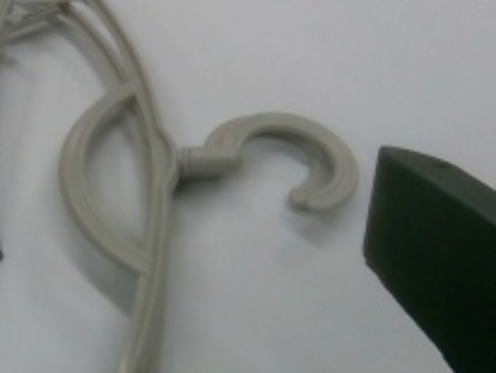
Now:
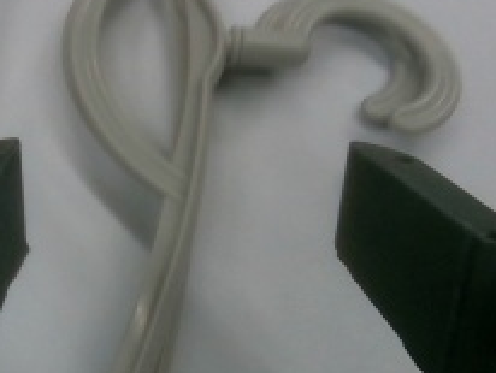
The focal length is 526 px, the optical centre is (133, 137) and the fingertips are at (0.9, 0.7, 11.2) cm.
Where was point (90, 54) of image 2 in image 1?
[79, 177]
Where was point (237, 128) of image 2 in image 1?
[195, 223]
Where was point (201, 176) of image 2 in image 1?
[165, 255]
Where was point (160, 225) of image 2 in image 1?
[137, 297]
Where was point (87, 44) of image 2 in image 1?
[77, 170]
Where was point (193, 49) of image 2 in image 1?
[155, 166]
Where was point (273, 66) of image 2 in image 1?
[218, 173]
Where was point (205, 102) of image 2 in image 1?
[165, 201]
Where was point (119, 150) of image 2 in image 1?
[103, 243]
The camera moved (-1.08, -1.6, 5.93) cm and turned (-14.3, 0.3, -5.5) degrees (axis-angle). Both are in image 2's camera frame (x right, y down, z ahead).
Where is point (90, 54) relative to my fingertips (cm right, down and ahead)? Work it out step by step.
In image 1: (79, 177)
Lens distortion: small, but there's too little parallax to triangulate reliably
Depth by eye ~ 19.3 cm
Right of the camera = (x - centre x) * depth / focal length = (90 - 133) * 19.3 / 526 = -1.6 cm
Down from the camera = (y - centre y) * depth / focal length = (54 - 137) * 19.3 / 526 = -3.0 cm
From the fingertips = (right, down, depth) - fingertips = (-1.6, -3.0, 19.3) - (0.9, 0.7, 11.2) = (-2.5, -3.7, 8.1) cm
If I closed now, would that point be between the fingertips? no
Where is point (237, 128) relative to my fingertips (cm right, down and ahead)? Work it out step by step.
In image 1: (195, 223)
Lens distortion: small
Corrected for the turn = (195, 223) rotated by (14.3, -0.3, 5.5) degrees = (189, 96)
Disparity in x = 189 - 237 = -48 px
Pixels from centre = 189 - 133 = 56 px
Depth = (focal length * move right - pixels from centre * move ahead) / disparity = (526 * (-1.08) - 56 * 5.93) / (-48) = (-568.08 - 332.08) / (-48) = -900.16 / (-48) = 18.8 cm
Right of the camera = (x - centre x) * depth / focal length = (237 - 133) * 18.8 / 526 = 3.7 cm
Down from the camera = (y - centre y) * depth / focal length = (128 - 137) * 18.8 / 526 = -0.3 cm
From the fingertips = (right, down, depth) - fingertips = (3.7, -0.3, 18.8) - (0.9, 0.7, 11.2) = (2.8, -1.0, 7.6) cm
If I closed now, would that point be between the fingertips? no
